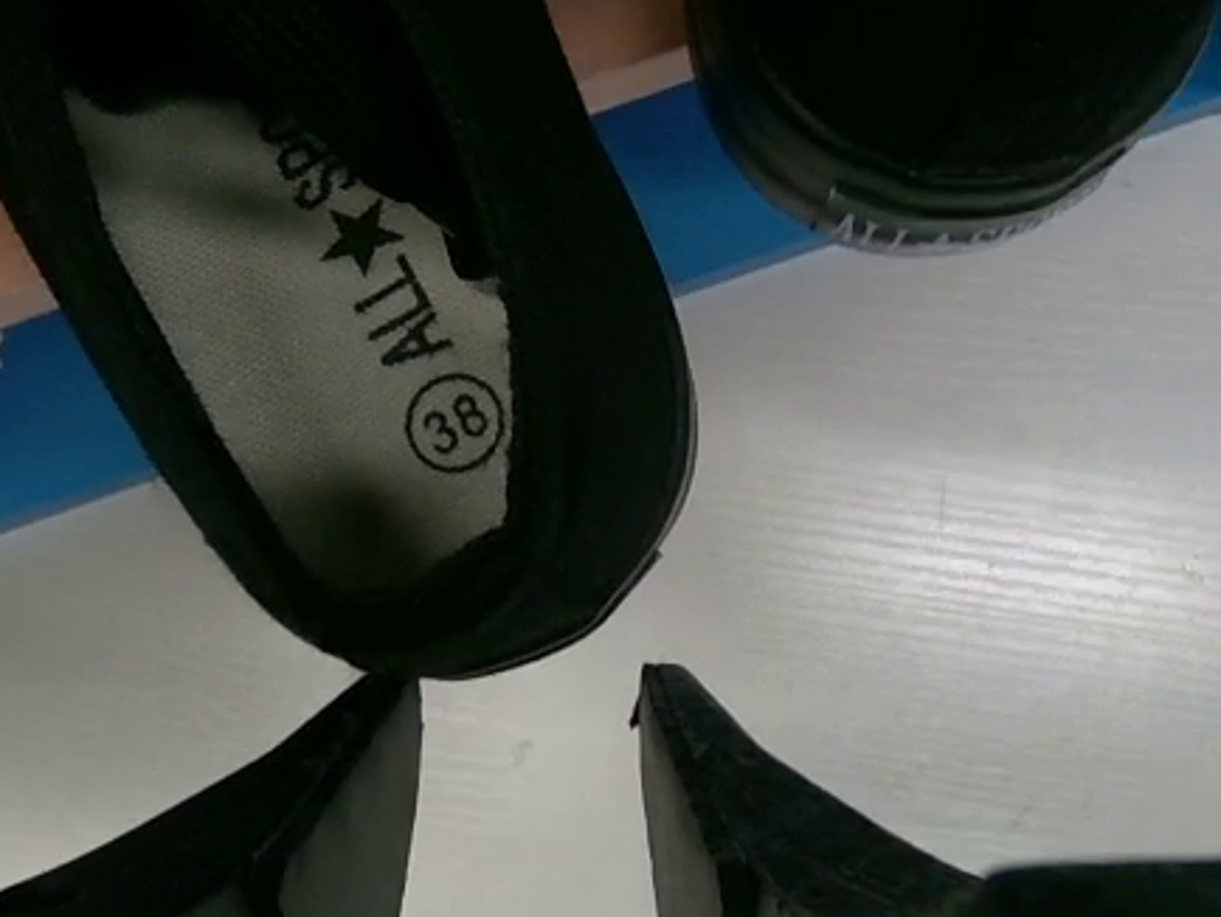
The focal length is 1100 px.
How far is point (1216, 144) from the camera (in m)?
0.295
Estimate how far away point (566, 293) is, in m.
0.120
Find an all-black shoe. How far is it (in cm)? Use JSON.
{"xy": [277, 125], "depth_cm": 13.1}
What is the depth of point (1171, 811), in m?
0.288
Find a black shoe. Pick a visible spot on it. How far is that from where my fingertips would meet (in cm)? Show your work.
Where the fingertips would meet: at (527, 684), depth ≈ 14.9 cm
Black shoe: at (935, 54), depth ≈ 11.3 cm
Ahead = object depth - fingertip depth = 11.3 - 14.9 = -3.6 cm
Right of the fingertips ≈ 4.4 cm
Down from the fingertips ≈ -6.9 cm
Straight-line distance = √(ahead² + right² + down²) = √((-3.6)² + 4.4² + (-6.9)²) = 8.9 cm
